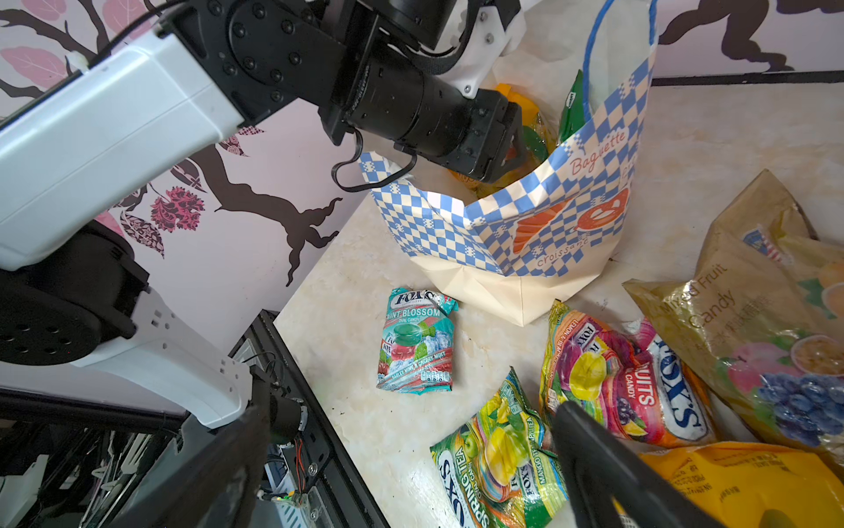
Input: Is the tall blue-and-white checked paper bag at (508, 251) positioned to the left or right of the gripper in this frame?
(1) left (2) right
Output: 2
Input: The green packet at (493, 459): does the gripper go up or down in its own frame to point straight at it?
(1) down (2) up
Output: 1
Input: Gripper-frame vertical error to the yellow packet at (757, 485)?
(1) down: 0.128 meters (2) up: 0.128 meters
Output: 1
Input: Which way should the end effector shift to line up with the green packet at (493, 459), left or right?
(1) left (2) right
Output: 2
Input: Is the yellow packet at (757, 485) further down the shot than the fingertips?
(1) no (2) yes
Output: 2
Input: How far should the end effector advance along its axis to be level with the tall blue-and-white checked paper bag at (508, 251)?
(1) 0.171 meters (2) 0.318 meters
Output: 1
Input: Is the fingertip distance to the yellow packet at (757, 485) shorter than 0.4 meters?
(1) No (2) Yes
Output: 2
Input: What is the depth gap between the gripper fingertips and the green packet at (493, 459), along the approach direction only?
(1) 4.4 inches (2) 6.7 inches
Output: 1
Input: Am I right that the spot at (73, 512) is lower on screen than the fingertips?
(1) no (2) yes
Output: 2
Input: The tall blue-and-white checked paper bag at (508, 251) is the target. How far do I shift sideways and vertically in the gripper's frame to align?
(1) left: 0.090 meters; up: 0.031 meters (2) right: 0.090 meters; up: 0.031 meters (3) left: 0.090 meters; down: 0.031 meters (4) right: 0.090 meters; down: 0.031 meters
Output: 4
